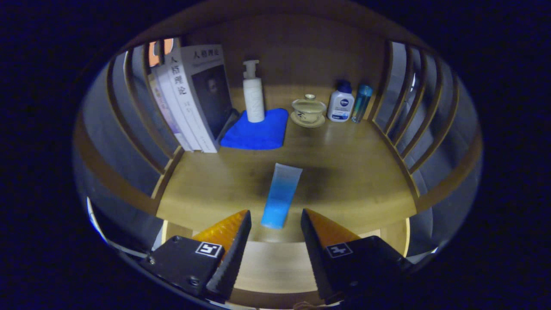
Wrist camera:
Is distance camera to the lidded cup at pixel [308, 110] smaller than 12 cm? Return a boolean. False
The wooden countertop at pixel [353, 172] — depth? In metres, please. 0.233 m
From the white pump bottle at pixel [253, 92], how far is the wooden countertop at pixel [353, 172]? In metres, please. 0.282 m
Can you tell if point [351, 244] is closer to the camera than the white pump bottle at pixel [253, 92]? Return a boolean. True
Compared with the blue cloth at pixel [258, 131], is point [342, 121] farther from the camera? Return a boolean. True
